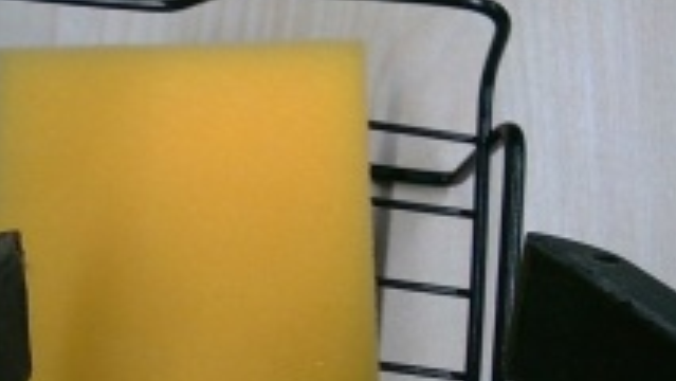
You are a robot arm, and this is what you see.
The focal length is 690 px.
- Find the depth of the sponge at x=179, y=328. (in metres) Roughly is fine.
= 0.11
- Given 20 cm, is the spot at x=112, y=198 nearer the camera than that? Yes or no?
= yes
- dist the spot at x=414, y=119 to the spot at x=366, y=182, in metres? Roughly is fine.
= 0.08
